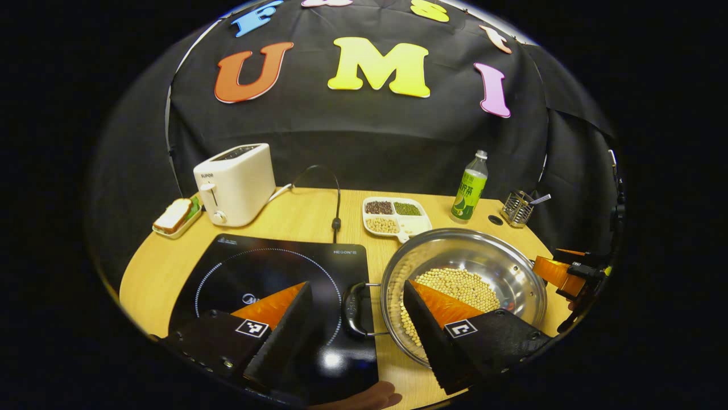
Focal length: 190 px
the bean-filled steel pot located at column 489, row 259 z distance from camera:
25 cm
distance camera to the black induction cooktop located at column 273, row 273:
21 cm
the pot handle located at column 353, row 308 range from camera:
17 cm
farther item, point column 397, row 231 vs point column 481, row 131:
Point column 481, row 131
point column 249, row 109 observed depth:
45 cm
sensor-to-point column 312, row 101 distance:
47 cm
